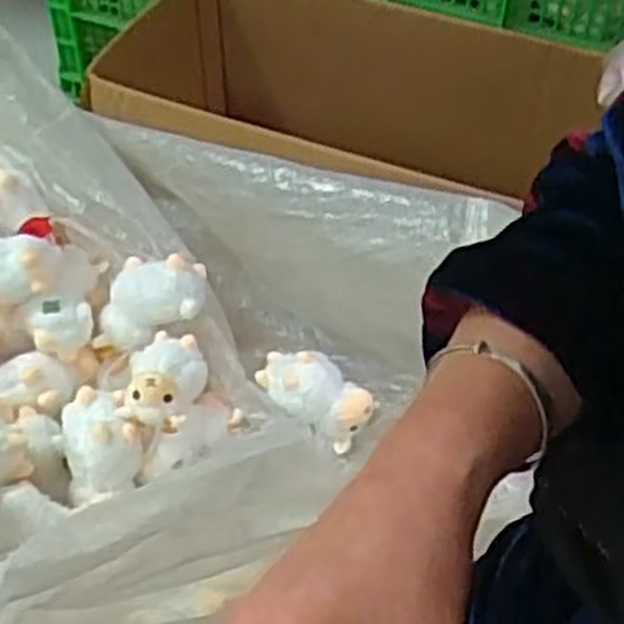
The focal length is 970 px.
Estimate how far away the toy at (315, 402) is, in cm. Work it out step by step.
Opposite edges: (268, 353), (360, 430)
Actual span ≈ 12.1 cm
Span in pixels = sqrt((360 - 268)^2 + (430 - 353)^2) = 120 px
Distance = focal length * actual span / span in pixels = 970 * 12.1 / 120 = 97.8 cm
